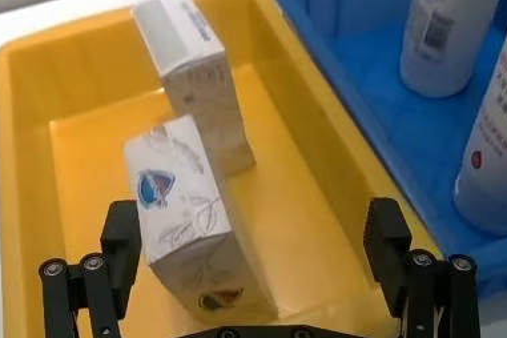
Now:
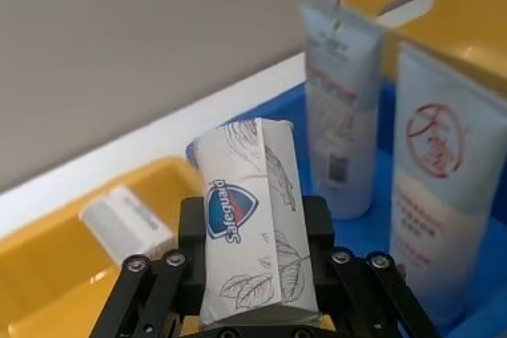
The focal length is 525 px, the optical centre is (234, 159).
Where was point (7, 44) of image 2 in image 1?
out of view
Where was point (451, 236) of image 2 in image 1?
out of view
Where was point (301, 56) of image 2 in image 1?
out of view
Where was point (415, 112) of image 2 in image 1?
out of view
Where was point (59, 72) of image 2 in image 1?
out of view
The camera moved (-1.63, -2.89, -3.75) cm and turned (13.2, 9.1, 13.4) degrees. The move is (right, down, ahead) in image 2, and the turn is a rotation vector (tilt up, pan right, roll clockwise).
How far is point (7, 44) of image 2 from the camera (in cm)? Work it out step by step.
Match in image 1: out of view, so can't triangulate
Estimated depth ≈ 41.8 cm
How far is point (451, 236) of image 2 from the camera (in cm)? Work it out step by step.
Match in image 1: out of view, so can't triangulate
Estimated depth ≈ 27.5 cm
